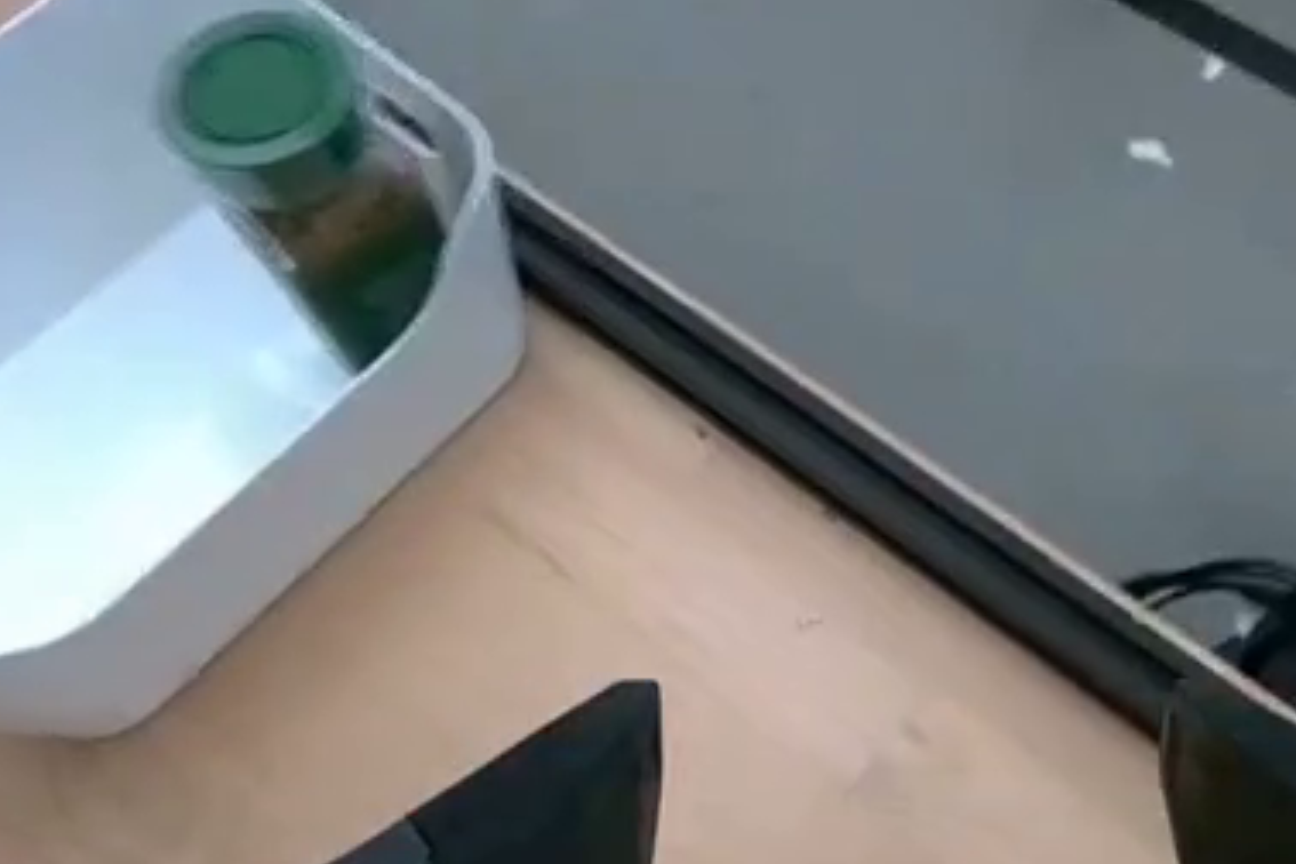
> Does the green-lidded jar fit in 70 mm of space side to side?
(1) No (2) Yes
2
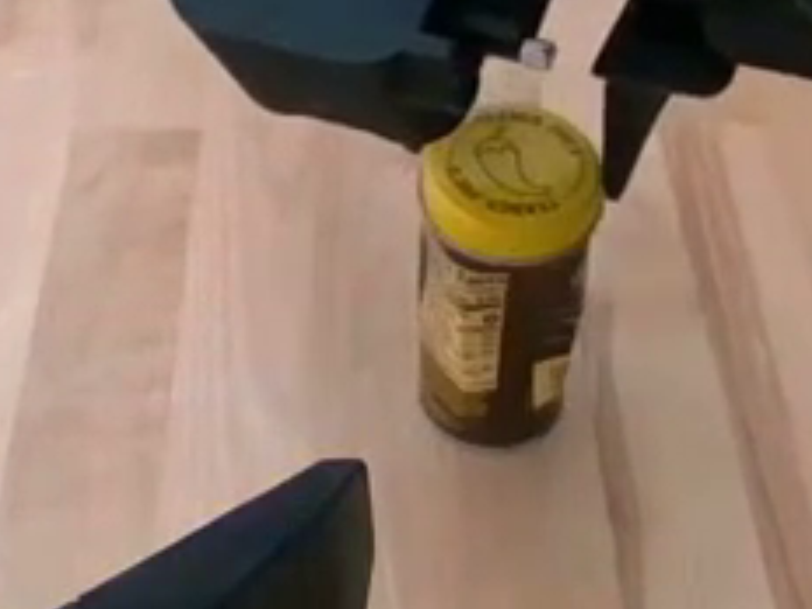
> Does the yellow-lidded spice jar fit in 97 mm of space side to side?
(1) Yes (2) No
1
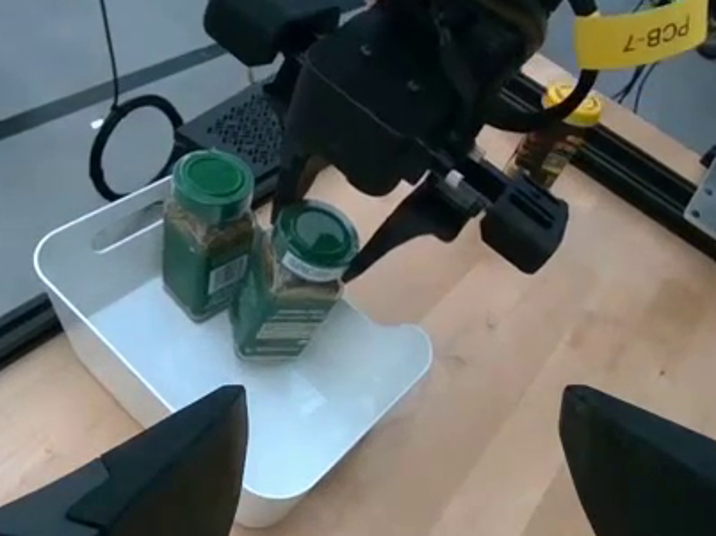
> Does the lid at <211, 171> fit in 20 mm of space side to side?
(1) Yes (2) No
2
